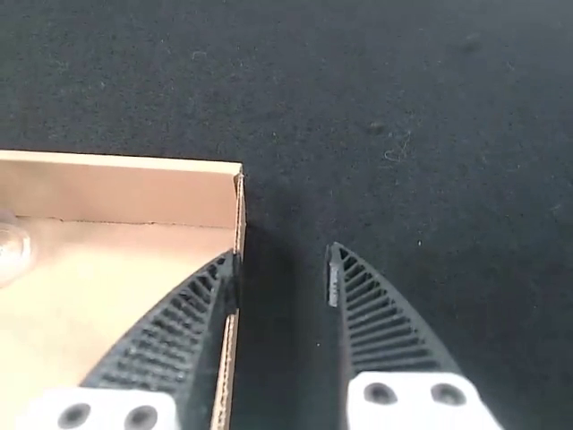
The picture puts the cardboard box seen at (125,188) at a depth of 0.198 metres.
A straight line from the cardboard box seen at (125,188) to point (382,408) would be 0.161 metres long.
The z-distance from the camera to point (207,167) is 0.174 metres.
